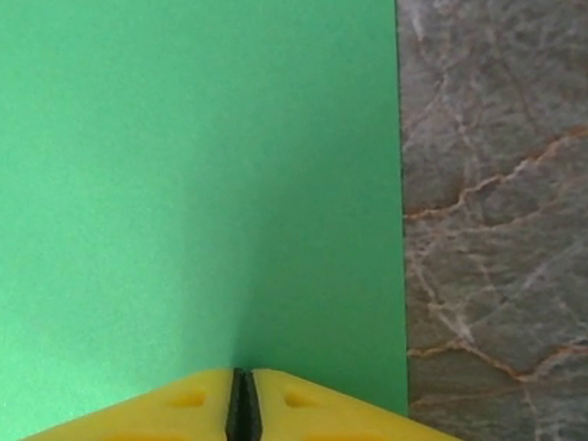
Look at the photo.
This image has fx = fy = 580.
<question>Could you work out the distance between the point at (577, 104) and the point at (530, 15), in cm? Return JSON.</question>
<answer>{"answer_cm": 1}</answer>
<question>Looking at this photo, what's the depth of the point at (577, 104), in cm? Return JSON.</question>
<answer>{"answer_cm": 6}</answer>
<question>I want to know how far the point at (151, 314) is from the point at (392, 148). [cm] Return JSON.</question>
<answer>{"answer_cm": 5}</answer>
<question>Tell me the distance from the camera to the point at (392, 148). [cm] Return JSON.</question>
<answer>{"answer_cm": 7}</answer>
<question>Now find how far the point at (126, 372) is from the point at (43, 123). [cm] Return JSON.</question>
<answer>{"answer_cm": 5}</answer>
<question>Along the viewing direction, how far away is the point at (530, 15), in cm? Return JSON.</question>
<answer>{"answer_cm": 6}</answer>
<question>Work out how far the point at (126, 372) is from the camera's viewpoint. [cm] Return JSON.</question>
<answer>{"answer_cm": 10}</answer>
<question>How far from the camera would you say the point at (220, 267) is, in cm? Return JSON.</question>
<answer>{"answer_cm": 9}</answer>
